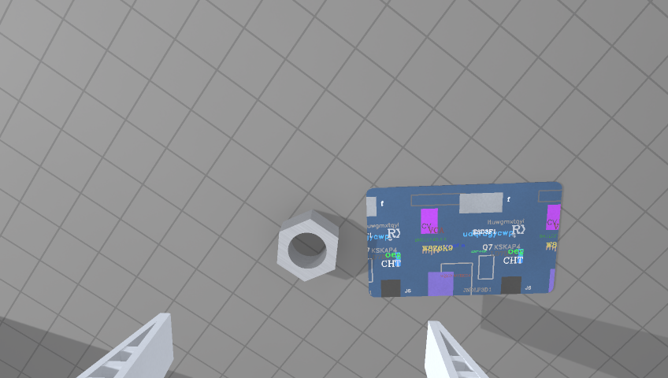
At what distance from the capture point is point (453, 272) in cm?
22.2

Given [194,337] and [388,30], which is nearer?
[388,30]

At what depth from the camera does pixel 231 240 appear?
0.222m

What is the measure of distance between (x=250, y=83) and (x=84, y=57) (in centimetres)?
7.1

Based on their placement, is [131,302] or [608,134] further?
[131,302]

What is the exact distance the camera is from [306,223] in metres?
0.204

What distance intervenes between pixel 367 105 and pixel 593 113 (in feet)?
0.313

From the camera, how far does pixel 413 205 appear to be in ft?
0.703

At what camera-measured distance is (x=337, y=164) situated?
0.211 metres

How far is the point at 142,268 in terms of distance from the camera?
0.747ft

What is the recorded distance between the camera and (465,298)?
0.227m

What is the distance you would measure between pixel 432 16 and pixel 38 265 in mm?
213

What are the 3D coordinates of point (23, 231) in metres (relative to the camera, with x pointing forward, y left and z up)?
(0.224, 0.146, -0.020)

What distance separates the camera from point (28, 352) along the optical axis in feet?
0.795

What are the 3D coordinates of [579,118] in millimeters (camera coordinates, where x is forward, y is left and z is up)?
(203, -104, 30)

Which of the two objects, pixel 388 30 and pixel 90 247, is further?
pixel 90 247

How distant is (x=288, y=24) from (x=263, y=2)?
0.013 metres

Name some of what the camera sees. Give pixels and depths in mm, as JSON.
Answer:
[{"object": "card", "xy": [462, 239], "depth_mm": 218}, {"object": "nut", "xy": [302, 261], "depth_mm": 216}]
